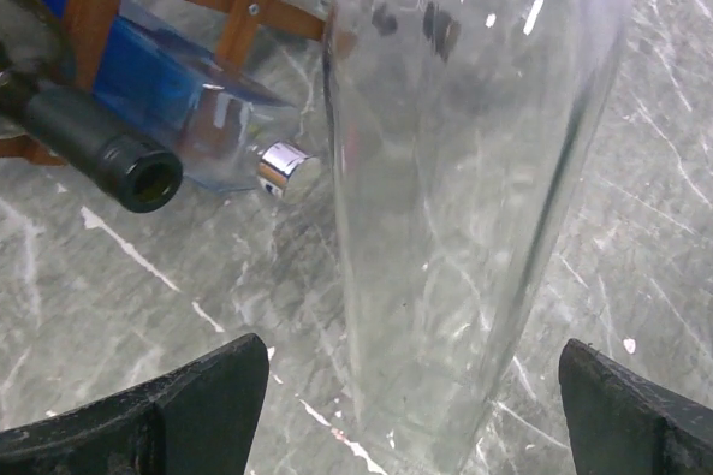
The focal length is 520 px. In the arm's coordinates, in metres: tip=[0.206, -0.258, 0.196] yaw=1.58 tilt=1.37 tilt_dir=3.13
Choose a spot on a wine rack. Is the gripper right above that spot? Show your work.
Wine rack: at (84, 30)
Going straight down, the gripper lands at: (388, 457)
Error right in the picture ≈ -0.167 m
Error up in the picture ≈ 0.181 m
Picture right, in the arm's axes = (cos(yaw), sin(yaw)) = (cos(1.58), sin(1.58)) = (-0.009, 1.000)
Picture up, in the arm's axes = (-sin(yaw), cos(yaw)) = (-1.000, -0.009)
Move = error right · picture right + error up · picture up = -0.167 · (-0.009, 1.000) + 0.181 · (-1.000, -0.009) = (-0.179, -0.169) m
Target = tip + move = (0.206, -0.258) + (-0.179, -0.169) = (0.027, -0.427) m
Distance to move = √((-0.179)² + (-0.169)²) = 0.246 m
Lined up (within 0.02 m)? 0.246 ≥ 0.02, so no
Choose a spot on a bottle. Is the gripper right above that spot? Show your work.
Bottle: at (0, 64)
Going straight down, the gripper lands at: (388, 457)
Error right in the picture ≈ -0.171 m
Error up in the picture ≈ 0.124 m
Picture right, in the arm's axes = (cos(yaw), sin(yaw)) = (cos(1.58), sin(1.58)) = (-0.009, 1.000)
Picture up, in the arm's axes = (-sin(yaw), cos(yaw)) = (-1.000, -0.009)
Move = error right · picture right + error up · picture up = -0.171 · (-0.009, 1.000) + 0.124 · (-1.000, -0.009) = (-0.122, -0.172) m
Target = tip + move = (0.206, -0.258) + (-0.122, -0.172) = (0.084, -0.430) m
Distance to move = √((-0.122)² + (-0.172)²) = 0.211 m
Lined up (within 0.02 m)? 0.211 ≥ 0.02, so no
